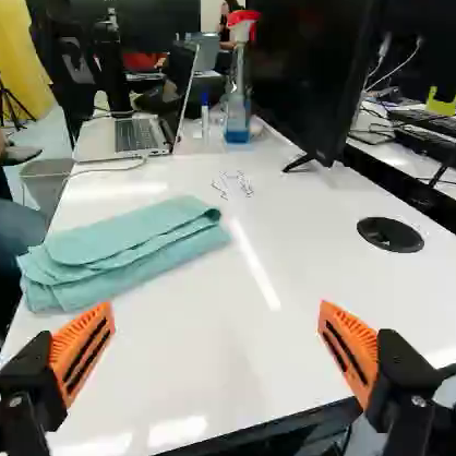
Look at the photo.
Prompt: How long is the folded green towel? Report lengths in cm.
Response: approximately 25.1cm

